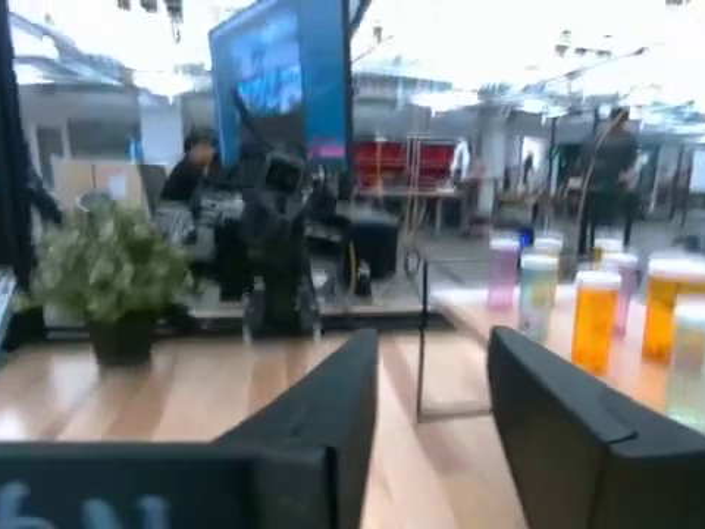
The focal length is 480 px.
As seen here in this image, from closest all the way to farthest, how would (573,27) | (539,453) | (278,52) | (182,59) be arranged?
(539,453)
(278,52)
(182,59)
(573,27)

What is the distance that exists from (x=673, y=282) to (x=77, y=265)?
59.7cm

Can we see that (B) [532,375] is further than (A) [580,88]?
No

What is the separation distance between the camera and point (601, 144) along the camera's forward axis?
15.736 feet

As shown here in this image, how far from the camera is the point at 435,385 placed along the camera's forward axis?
60.6cm

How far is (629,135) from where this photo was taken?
470.6 cm

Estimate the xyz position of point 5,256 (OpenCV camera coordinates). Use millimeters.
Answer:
(-480, -11, 693)

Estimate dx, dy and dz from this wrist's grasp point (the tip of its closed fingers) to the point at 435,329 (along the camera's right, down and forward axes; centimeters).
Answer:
(12.6, 9.4, 70.7)

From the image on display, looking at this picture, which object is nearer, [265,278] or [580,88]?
[265,278]

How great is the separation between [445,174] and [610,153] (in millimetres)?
1726

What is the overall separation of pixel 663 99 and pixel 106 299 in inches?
224.29

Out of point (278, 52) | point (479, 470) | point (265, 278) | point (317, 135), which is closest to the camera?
point (479, 470)

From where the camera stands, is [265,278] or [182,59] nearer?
[265,278]

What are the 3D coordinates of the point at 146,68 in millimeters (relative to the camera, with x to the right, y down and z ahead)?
(-1843, -1762, 4405)

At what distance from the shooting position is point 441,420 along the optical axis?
0.521 m

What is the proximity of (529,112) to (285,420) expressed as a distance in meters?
5.463

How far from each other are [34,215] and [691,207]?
5.694 m

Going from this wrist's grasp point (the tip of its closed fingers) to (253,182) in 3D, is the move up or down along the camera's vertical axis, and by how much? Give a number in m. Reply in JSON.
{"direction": "up", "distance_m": 0.127}

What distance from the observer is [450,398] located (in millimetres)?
570

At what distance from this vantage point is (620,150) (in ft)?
15.554

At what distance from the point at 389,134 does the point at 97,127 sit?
2.748 metres

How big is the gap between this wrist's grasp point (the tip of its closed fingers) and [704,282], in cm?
27.5

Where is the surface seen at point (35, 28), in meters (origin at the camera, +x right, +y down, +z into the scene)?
(-2.647, -1.980, 4.182)

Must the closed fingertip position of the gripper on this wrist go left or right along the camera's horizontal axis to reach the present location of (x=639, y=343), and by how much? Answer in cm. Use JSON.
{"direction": "right", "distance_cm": 20.0}

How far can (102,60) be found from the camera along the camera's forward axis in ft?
14.050

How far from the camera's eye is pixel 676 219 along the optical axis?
4753mm

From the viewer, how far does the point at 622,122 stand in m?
4.782
